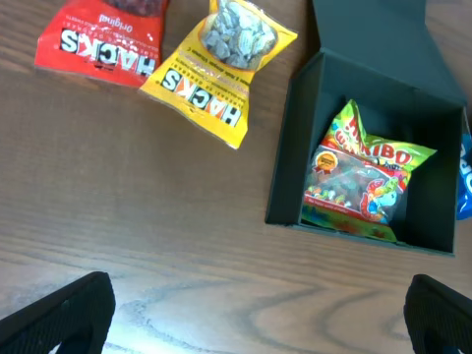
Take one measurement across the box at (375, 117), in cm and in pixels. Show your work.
Physical size ≈ 21.1 cm
Opposite edges: (286, 105), (461, 130)
Size in the image = √((461 − 286)² + (130 − 105)²) = 177 px
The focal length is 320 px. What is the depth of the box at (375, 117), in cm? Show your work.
Distance = focal length × physical size / size in the image = 320 × 21.1 / 177 = 38.1 cm
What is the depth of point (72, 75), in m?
0.322
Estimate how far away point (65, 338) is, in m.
0.075
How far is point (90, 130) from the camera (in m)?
0.322
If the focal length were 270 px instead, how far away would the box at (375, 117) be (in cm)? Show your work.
Distance = focal length × physical size / size in the image = 270 × 21.1 / 177 = 32.2 cm
